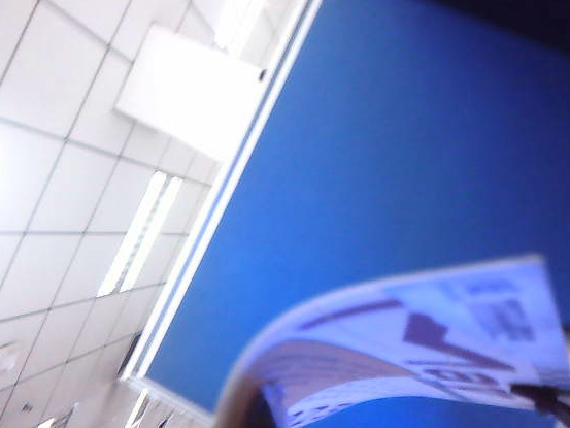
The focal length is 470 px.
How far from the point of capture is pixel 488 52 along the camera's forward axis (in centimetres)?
50.1

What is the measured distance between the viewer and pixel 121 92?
9.124 ft

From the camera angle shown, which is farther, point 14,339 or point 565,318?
point 14,339

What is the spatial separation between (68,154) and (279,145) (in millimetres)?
2410

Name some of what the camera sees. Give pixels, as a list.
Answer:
- curved sheet [410, 352]

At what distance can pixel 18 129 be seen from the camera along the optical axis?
2.233m

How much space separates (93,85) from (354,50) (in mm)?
2376

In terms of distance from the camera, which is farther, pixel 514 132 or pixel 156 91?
pixel 156 91

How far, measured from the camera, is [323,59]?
51.9 centimetres

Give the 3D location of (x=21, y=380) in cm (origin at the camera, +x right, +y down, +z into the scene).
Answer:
(-160.8, 101.2, 289.0)

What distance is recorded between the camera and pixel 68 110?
2.474 meters

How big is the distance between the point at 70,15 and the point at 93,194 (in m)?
1.073

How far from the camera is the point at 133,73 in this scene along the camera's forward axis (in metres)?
2.811

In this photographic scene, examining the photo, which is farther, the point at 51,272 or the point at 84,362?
the point at 84,362

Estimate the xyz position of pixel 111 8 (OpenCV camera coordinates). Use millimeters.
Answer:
(-895, -1062, 2454)

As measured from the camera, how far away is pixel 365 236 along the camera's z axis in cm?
50.4

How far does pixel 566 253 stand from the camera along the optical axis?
481mm

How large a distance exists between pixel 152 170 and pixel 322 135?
3065 millimetres
